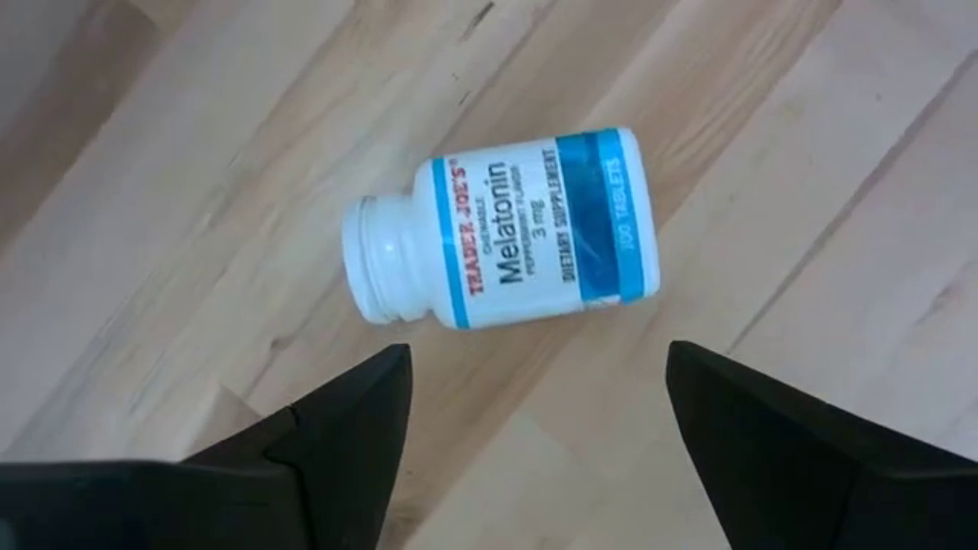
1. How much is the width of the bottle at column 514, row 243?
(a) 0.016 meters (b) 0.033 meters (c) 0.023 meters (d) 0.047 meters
d
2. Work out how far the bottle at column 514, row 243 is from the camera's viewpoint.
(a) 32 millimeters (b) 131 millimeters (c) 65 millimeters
b
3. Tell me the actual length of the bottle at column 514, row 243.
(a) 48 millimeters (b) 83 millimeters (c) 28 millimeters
b
